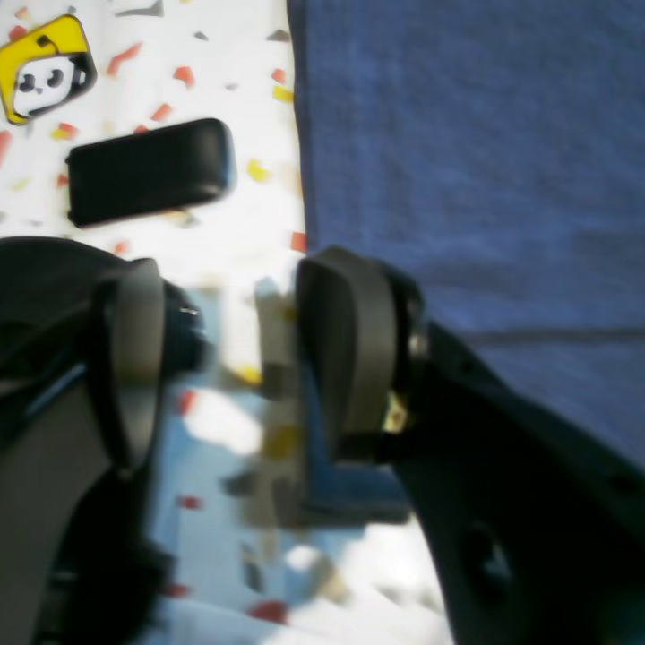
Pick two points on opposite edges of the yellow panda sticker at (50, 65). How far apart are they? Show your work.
Real size ≈ 5.0 cm
Edge pixels: (0, 91), (88, 46)
Size in the image = √((88 - 0)² + (91 - 46)²) = 99 px
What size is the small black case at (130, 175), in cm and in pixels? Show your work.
Real size ≈ 7.5 cm
Edge pixels: (69, 188), (233, 155)
Size in the image = √((233 - 69)² + (188 - 155)²) = 167 px
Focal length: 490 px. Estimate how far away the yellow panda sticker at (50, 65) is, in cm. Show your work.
Depth = focal length · real size / size in the image = 490 · 5.0 / 99 = 24.7 cm
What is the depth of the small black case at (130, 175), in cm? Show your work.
Depth = focal length · real size / size in the image = 490 · 7.5 / 167 = 22.0 cm
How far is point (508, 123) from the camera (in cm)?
17.6
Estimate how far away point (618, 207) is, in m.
0.16
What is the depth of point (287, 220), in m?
0.19
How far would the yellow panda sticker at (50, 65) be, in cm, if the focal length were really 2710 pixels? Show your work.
Depth = focal length · real size / size in the image = 2710 · 5.0 / 99 = 136.9 cm
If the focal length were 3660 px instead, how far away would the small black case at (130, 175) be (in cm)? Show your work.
Depth = focal length · real size / size in the image = 3660 · 7.5 / 167 = 164.4 cm
